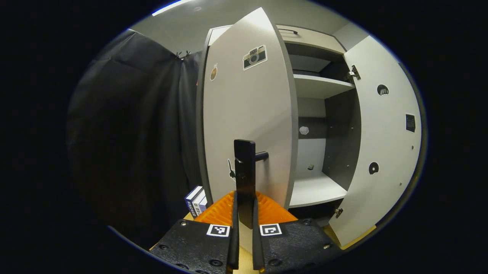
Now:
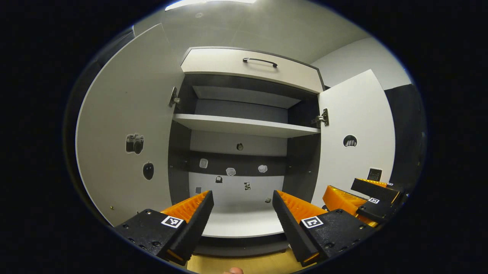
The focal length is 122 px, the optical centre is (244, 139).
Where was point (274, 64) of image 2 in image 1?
[295, 32]
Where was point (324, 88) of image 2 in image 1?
[345, 50]
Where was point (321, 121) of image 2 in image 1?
[353, 76]
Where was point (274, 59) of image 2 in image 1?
[293, 28]
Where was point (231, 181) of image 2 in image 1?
hidden
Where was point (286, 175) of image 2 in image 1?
[327, 137]
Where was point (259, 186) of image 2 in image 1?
[303, 150]
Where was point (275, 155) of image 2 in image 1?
[315, 116]
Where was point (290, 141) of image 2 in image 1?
[327, 102]
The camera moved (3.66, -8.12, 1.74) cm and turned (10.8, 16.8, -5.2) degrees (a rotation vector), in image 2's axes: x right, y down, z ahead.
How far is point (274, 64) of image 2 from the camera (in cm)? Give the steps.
Same point in image 1: (295, 32)
Lens distortion: too large to triangulate
Depth by eye ≈ 30.6 cm
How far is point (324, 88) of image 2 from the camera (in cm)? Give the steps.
Same point in image 1: (345, 50)
Lens distortion: too large to triangulate
Depth by eye ≈ 33.6 cm
